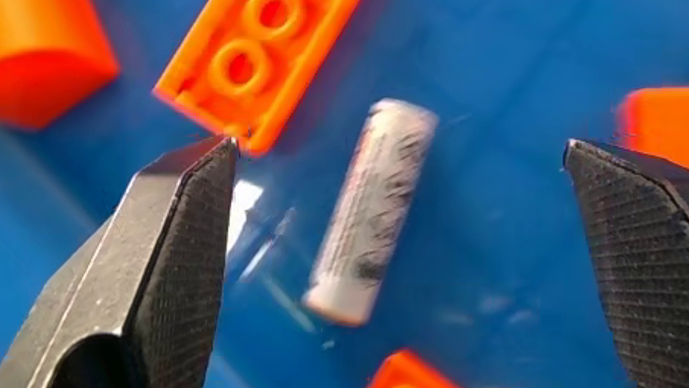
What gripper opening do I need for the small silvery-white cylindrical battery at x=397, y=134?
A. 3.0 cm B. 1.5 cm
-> B
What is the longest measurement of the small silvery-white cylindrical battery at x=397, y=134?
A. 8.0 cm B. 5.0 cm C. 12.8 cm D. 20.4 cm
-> B
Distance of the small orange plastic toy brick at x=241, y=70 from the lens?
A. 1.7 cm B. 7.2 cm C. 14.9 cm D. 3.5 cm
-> C
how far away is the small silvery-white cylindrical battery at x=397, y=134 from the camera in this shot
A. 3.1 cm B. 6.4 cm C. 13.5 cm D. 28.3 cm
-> C
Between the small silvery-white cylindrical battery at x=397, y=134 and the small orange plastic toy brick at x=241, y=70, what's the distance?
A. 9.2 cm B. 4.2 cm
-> B
